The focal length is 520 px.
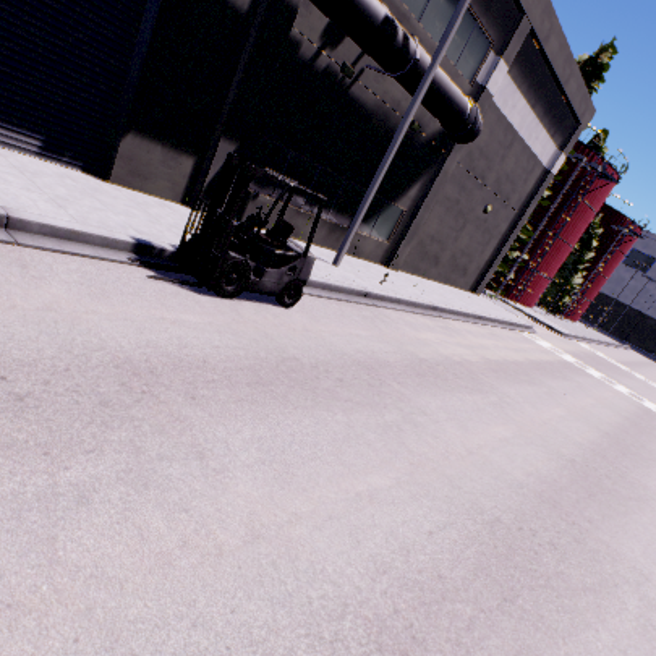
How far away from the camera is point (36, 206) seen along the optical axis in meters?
8.22

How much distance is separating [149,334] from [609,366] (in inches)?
1361

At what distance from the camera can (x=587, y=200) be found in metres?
45.3

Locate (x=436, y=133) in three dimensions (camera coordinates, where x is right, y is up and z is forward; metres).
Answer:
(3.98, 7.09, 21.24)

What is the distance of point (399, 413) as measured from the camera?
26.8 ft

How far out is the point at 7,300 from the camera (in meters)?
5.59

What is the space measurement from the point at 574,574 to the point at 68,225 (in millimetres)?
8454

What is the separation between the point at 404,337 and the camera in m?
13.5

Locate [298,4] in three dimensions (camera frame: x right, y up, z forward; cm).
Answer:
(-78, 759, 1370)

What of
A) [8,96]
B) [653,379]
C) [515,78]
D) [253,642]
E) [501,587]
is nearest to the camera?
[253,642]

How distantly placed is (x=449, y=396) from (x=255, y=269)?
4555 mm

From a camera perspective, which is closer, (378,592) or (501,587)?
(378,592)

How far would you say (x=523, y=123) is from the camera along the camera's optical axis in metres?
26.0

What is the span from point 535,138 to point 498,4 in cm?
905

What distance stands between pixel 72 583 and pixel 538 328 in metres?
36.7

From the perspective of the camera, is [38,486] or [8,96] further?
[8,96]

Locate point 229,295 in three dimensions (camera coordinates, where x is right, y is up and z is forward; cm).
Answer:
(-180, 51, 935)

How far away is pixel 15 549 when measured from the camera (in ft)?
9.28

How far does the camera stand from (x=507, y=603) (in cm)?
476

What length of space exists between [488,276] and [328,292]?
21075 mm

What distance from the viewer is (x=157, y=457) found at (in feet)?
14.1

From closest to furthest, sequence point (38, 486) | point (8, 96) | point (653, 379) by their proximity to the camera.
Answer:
point (38, 486) → point (8, 96) → point (653, 379)

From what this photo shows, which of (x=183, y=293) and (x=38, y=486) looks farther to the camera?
(x=183, y=293)
